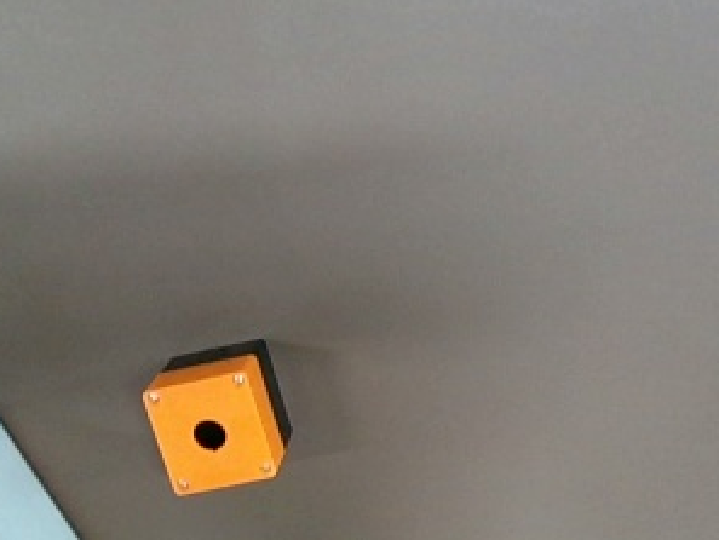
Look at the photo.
From where the picture was taken, the point at column 444, row 44 is about 23.7 in away.
The point at column 703, row 81 appears at a camera distance of 23.1 in.
Measured from the camera, the point at column 250, row 449 is 24.8 in away.
Along the camera's viewing axis, the point at column 311, row 100 is 24.5 in out.
As the crow flies, the point at column 272, row 492 to the point at column 444, row 44 is 13.7 in.
Relative to the camera, the point at column 688, row 470 sits at a depth of 26.1 in.
